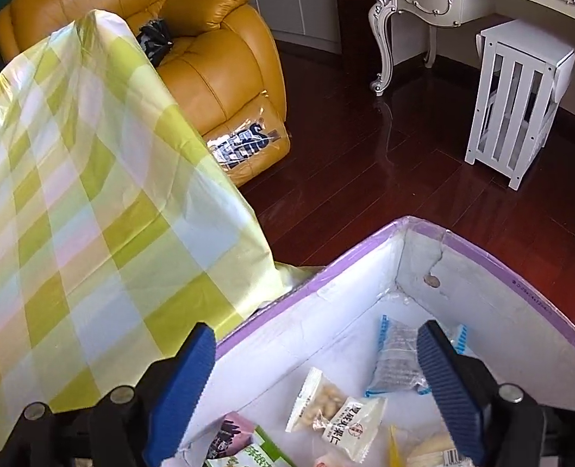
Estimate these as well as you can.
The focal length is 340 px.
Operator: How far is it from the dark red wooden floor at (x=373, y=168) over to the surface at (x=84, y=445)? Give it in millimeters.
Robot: 1156 mm
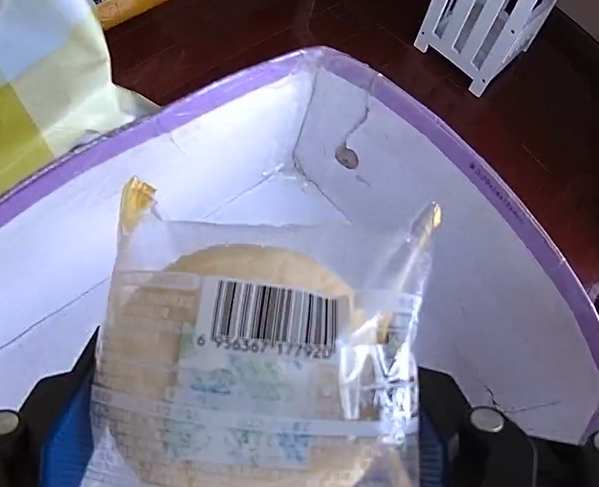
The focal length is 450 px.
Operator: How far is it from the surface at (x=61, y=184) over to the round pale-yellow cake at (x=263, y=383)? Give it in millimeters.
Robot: 147 mm
